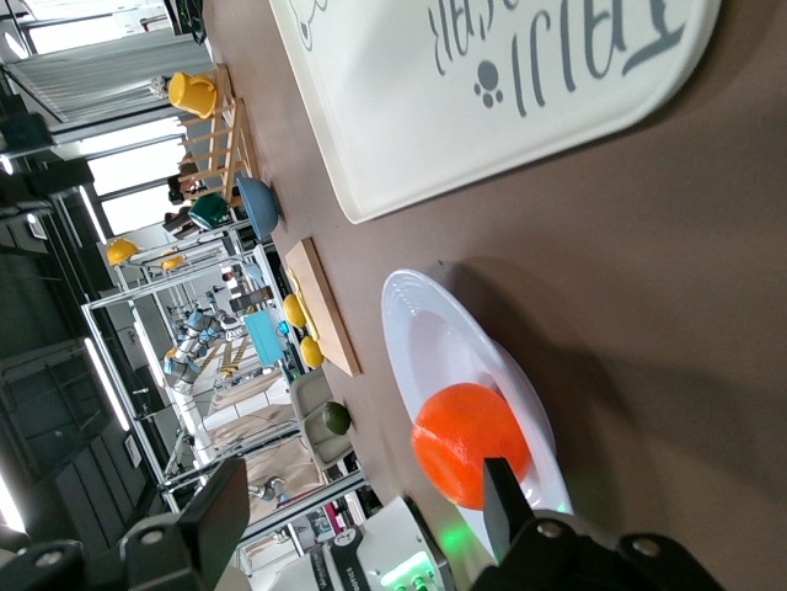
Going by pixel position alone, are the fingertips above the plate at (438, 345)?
No.
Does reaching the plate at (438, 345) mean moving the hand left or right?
Right.
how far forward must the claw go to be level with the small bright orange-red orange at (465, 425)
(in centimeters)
Approximately 9.2 centimeters.
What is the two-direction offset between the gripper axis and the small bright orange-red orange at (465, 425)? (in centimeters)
4.9 centimeters to the right, then 2.0 centimeters down.
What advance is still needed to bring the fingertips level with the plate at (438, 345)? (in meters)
Approximately 0.181 meters.
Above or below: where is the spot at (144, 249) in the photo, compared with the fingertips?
Above.
